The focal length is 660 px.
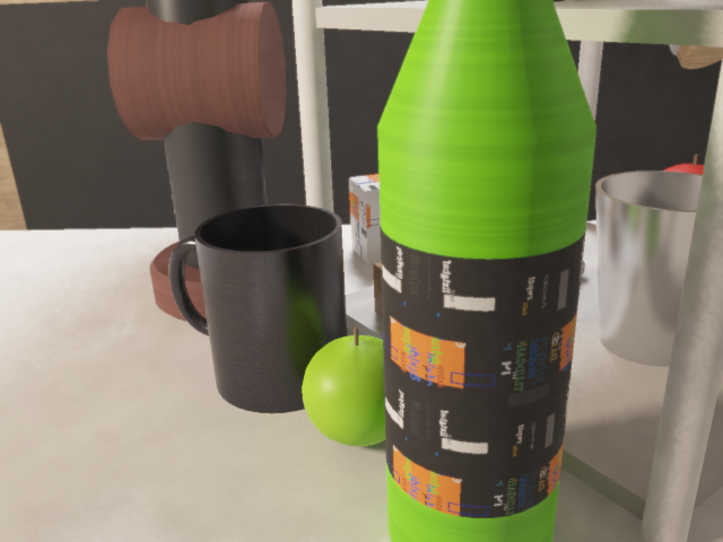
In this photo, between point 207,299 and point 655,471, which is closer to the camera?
point 655,471

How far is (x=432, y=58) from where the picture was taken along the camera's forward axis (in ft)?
0.688

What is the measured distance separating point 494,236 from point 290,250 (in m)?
0.166

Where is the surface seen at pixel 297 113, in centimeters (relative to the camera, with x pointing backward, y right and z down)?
(-94.9, -9.2, -22.6)

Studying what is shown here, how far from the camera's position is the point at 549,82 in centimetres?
20.4

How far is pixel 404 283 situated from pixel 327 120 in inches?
9.52

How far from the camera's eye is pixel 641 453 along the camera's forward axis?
333mm

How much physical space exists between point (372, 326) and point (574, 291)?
0.242 metres

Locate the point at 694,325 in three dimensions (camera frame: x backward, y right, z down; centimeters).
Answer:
(-25.0, 12.6, 2.1)

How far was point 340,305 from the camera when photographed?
399mm

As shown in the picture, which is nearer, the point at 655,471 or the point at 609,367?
the point at 655,471

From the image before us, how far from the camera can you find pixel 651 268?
377 mm

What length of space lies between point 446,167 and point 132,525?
233mm

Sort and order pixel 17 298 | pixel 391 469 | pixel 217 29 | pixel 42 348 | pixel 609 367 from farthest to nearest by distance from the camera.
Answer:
pixel 17 298 → pixel 42 348 → pixel 217 29 → pixel 609 367 → pixel 391 469

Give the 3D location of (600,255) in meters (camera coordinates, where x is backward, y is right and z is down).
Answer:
(-0.409, 0.148, -0.009)

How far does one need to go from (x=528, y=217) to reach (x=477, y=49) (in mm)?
54

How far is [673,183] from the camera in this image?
42.6 centimetres

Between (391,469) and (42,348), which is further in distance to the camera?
(42,348)

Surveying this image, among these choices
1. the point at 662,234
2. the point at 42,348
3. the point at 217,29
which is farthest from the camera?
the point at 42,348

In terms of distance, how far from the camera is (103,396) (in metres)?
0.418

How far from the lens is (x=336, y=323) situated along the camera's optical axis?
39.7 cm

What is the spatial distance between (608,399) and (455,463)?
16.4cm

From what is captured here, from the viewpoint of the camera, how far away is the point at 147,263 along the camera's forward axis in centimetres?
62.2
